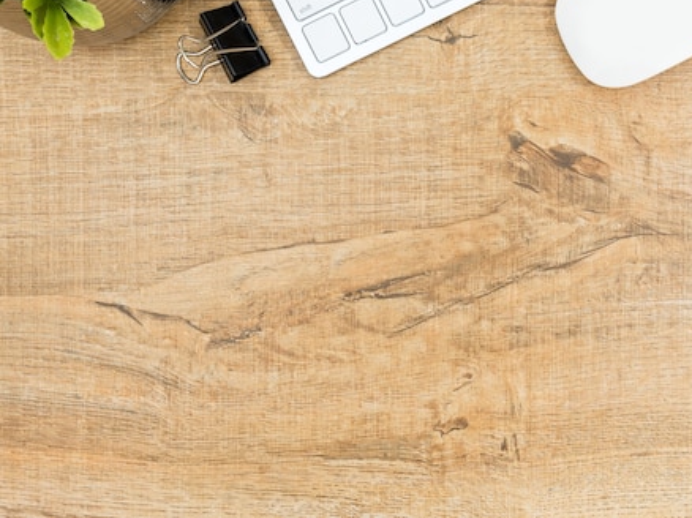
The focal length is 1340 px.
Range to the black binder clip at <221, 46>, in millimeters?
around 578 mm

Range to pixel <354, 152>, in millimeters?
around 589 mm

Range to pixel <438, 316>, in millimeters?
around 592 mm

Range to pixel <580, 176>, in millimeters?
around 591 mm

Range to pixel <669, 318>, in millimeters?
around 593 mm

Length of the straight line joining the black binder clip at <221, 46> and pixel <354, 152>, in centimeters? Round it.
around 7 cm

